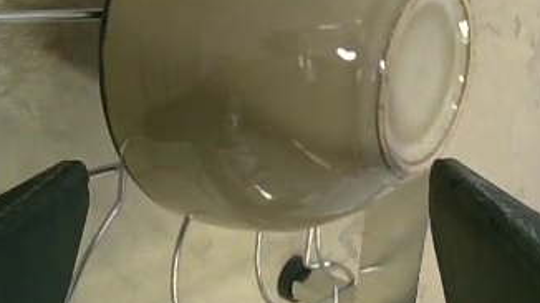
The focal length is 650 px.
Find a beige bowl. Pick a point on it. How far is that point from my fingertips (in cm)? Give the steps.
Where the fingertips would meet: at (257, 173), depth ≈ 14.8 cm
Beige bowl: at (287, 22), depth ≈ 13.8 cm
Forward = object depth − fingertip depth = 13.8 − 14.8 = -1.0 cm
Right of the fingertips ≈ 0.7 cm
Down from the fingertips ≈ -3.4 cm
Distance = √(forward² + right² + down²) = √((-1.0)² + 0.7² + (-3.4)²) = 3.6 cm
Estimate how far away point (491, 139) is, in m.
0.562
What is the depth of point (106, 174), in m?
0.225
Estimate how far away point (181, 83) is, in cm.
14.2
